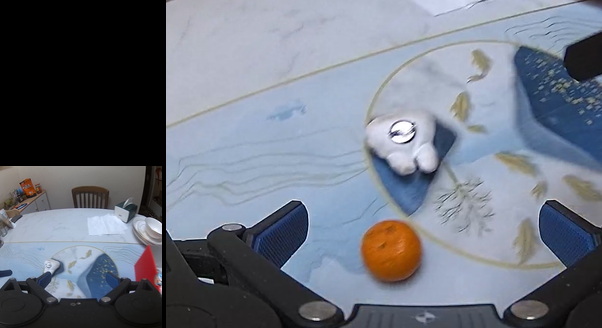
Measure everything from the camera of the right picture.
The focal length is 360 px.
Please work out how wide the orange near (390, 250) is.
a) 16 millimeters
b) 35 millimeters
b) 35 millimeters

